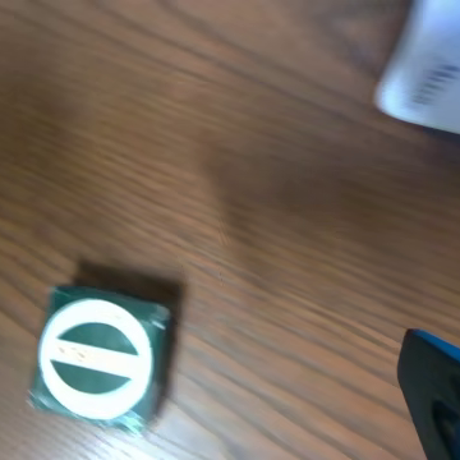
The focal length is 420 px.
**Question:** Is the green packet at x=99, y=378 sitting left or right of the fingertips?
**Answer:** left

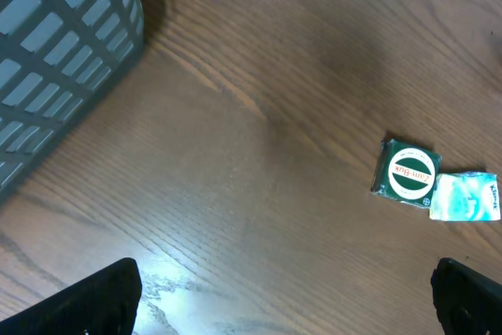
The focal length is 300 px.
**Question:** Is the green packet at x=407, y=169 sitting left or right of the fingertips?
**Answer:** right

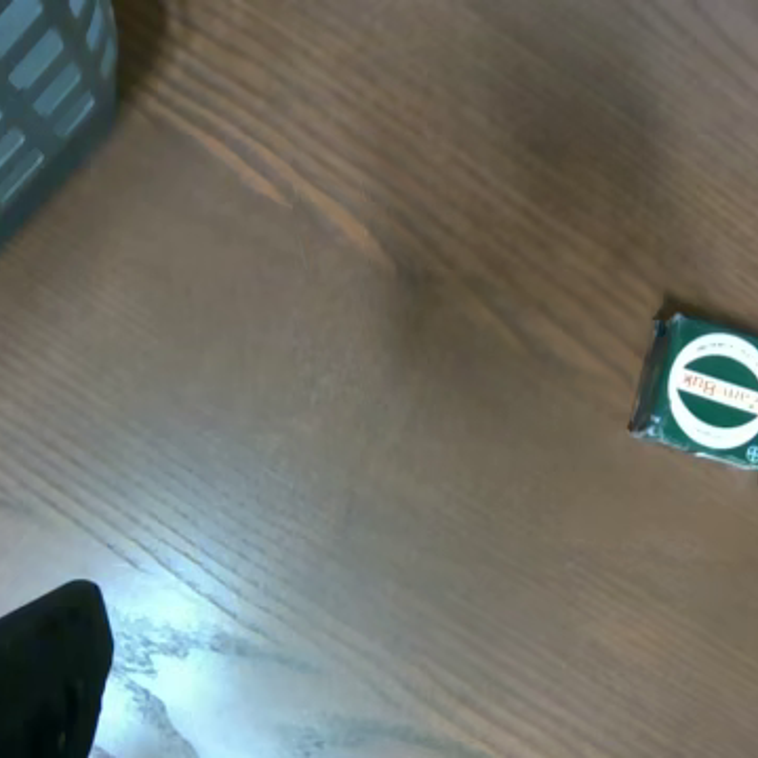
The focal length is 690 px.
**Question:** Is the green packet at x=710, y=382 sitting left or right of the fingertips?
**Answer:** right

